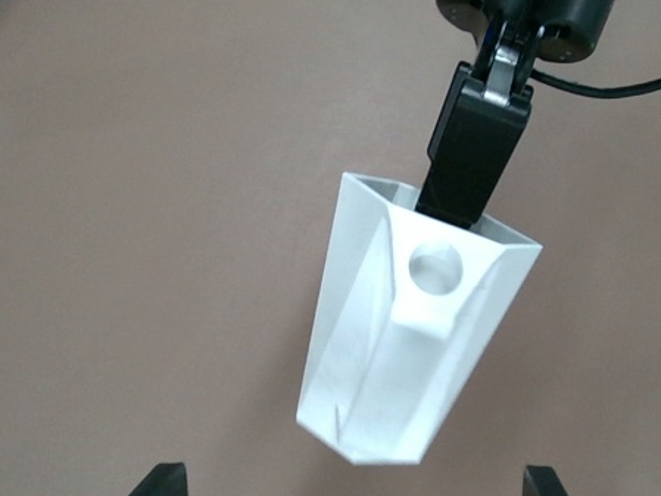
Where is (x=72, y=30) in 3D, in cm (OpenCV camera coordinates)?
(-27.8, -23.6, 66.6)

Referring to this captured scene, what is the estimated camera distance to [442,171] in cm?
30.4

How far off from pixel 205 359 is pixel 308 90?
0.32m

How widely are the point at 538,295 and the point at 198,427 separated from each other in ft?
1.28

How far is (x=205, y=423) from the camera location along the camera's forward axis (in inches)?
22.46

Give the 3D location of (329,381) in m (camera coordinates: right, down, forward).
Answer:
(0.000, 0.074, 0.311)

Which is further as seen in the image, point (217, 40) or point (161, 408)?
point (217, 40)

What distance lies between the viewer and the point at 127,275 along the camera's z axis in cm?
60.3

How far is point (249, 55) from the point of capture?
2.213ft

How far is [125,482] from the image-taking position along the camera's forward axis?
1.813 ft

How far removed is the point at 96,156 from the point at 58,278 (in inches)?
5.27

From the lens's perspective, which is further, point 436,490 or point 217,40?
point 217,40

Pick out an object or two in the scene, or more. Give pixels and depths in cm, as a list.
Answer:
- flat tab handle (433, 284): 28.0 cm

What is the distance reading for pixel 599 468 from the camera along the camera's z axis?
1.893 ft

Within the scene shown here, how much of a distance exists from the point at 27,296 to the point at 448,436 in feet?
1.46

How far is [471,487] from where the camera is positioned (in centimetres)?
56.6

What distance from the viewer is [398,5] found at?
27.80 inches

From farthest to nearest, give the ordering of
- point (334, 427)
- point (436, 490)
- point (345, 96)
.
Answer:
point (345, 96) → point (436, 490) → point (334, 427)
